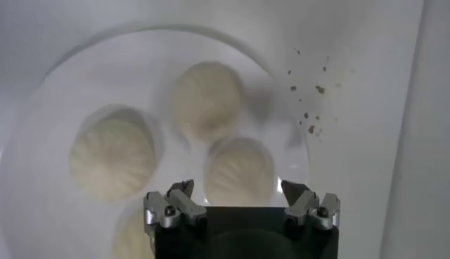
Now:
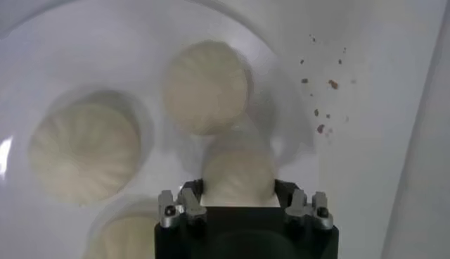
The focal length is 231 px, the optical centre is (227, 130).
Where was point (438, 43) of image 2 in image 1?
[418, 46]
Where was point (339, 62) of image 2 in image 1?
[324, 69]
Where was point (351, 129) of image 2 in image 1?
[340, 128]
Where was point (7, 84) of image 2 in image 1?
[52, 107]
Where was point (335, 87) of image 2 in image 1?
[322, 92]
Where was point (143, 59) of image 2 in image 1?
[153, 80]
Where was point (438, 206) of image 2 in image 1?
[430, 196]
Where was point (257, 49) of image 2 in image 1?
[247, 65]
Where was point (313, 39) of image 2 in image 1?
[298, 52]
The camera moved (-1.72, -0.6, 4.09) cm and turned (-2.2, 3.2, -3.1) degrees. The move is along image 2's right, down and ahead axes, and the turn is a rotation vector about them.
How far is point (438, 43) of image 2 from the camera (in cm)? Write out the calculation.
Match in image 1: (418, 46)
Lens distortion: small
Without the rotation = (418, 46) rotated by (2.2, -3.2, 3.1) degrees = (404, 50)
Parallax in x = 404 - 438 = -34 px
Pixels from centre = 404 - 227 = 177 px
Depth = (focal length * move right - pixels from centre * move ahead) / parallax = (231 * (-1.72) - 177 * 4.09) / (-34) = (-397.32 - 723.93) / (-34) = -1121.25 / (-34) = 33.0 cm
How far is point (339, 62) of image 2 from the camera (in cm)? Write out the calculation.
Match in image 1: (324, 69)
Lens distortion: small
Without the rotation = (324, 69) rotated by (2.2, -3.2, 3.1) degrees = (313, 66)
Parallax in x = 313 - 339 = -26 px
Pixels from centre = 313 - 227 = 86 px
Depth = (focal length * move right - pixels from centre * move ahead) / parallax = (231 * (-1.72) - 86 * 4.09) / (-26) = (-397.32 - 351.74) / (-26) = -749.06 / (-26) = 28.8 cm
